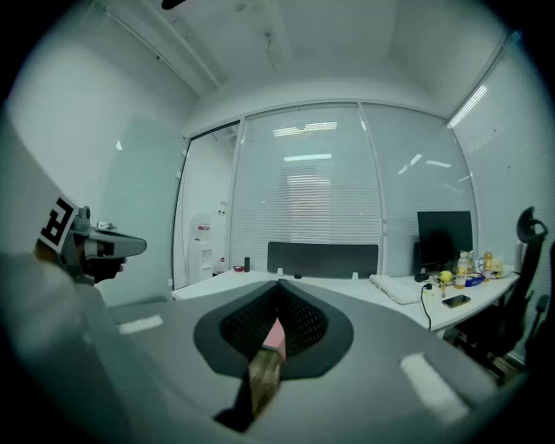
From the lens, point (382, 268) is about 74.4 cm away.
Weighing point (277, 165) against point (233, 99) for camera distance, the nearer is point (277, 165).
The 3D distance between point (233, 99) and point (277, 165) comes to 136.6 cm.
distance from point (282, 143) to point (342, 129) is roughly 55.8 cm
